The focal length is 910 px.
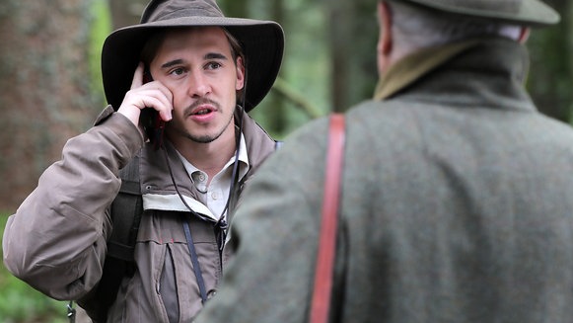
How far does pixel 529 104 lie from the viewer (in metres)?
2.38

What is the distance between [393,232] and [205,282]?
4.18 feet

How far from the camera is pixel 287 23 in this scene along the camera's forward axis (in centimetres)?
2413

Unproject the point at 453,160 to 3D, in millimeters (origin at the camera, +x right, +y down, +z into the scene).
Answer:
(403, -2, 2188)

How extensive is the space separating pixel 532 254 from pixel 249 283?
688 mm

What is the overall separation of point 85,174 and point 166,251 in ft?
1.33

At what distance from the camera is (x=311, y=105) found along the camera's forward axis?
969 cm

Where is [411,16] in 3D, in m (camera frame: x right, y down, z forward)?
(0.32, -0.37, 2.32)

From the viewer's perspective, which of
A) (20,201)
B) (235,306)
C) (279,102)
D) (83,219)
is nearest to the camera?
(235,306)

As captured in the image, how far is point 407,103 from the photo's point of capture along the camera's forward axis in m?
2.30

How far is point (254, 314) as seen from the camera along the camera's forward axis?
6.99 feet

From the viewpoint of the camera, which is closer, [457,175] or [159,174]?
[457,175]

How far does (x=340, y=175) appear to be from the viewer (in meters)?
2.17

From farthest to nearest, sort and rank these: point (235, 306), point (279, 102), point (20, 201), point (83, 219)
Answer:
1. point (279, 102)
2. point (20, 201)
3. point (83, 219)
4. point (235, 306)

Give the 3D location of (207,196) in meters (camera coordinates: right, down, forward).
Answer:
(-0.31, 0.13, 3.53)

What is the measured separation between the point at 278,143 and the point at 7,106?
14.7ft

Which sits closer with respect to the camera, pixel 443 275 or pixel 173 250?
pixel 443 275

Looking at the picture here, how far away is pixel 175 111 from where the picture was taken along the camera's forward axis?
362cm

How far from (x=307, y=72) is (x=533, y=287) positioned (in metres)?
30.0

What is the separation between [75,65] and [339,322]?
594cm

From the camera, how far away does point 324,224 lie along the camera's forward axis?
213cm

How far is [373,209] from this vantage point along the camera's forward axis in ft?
7.05

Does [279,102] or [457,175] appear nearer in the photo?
[457,175]
